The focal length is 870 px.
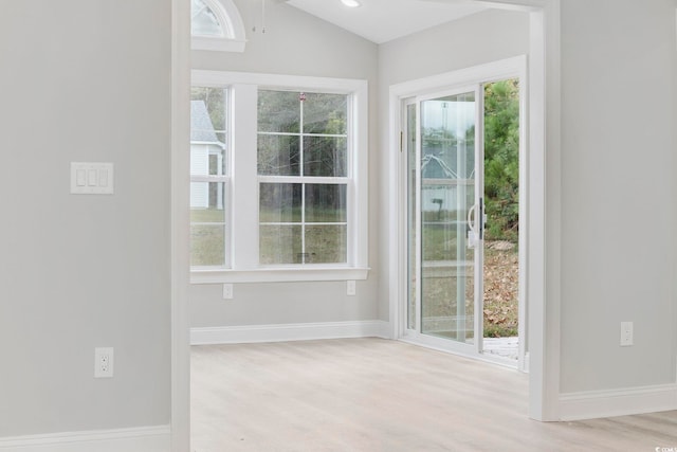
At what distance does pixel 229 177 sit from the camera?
7145 mm

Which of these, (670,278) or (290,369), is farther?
(290,369)

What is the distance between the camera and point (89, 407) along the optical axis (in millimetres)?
3441

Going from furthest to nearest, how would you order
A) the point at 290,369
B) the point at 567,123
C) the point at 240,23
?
the point at 240,23 → the point at 290,369 → the point at 567,123

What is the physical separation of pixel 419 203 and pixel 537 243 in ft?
9.18

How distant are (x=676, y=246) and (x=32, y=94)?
10.9 feet

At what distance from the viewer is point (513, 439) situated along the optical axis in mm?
3906

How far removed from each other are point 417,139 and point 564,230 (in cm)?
287

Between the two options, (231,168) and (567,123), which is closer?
(567,123)

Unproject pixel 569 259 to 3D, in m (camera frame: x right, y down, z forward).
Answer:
(1.16, 0.17, 4.38)

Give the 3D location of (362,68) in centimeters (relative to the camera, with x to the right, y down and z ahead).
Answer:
(21, -136, 749)

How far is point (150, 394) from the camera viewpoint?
351cm

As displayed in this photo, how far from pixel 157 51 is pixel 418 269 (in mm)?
4013

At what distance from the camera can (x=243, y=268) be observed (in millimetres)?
7129

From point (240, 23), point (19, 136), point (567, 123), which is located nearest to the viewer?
point (19, 136)

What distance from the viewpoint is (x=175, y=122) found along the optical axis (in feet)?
11.3

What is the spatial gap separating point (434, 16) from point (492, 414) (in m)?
3.34

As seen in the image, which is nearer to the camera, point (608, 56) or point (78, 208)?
point (78, 208)

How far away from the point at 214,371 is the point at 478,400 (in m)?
1.86

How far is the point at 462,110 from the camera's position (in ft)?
21.5

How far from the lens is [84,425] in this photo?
3.44 metres

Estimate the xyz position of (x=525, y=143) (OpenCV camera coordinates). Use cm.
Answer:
(123, -55, 575)

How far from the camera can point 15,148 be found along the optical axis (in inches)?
132
